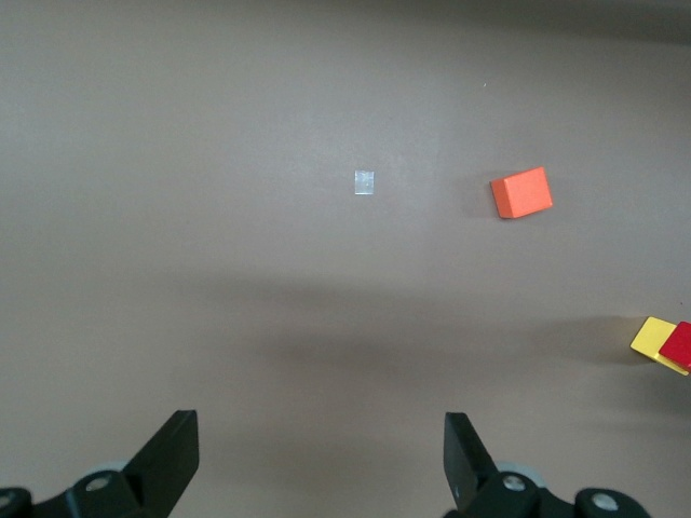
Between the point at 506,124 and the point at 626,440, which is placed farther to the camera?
the point at 626,440

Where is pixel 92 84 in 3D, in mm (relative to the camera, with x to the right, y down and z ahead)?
(-326, -228, 527)

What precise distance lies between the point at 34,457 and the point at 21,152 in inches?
16.54

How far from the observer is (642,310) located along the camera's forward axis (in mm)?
563

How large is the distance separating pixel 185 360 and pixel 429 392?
33.8cm

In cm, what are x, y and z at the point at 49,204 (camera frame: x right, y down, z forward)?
(-39.4, -7.8, 54.5)

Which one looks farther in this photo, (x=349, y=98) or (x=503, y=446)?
(x=503, y=446)

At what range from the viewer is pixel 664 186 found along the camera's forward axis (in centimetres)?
54.4

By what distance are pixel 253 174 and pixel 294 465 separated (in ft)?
1.336

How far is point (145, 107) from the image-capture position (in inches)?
20.89

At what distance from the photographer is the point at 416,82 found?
528 millimetres

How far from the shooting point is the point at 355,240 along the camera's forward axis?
552mm

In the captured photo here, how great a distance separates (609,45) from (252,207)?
49.9 cm

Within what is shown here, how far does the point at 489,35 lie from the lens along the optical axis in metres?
0.523

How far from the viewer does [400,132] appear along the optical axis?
53.6cm

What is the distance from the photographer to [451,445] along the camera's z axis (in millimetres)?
140
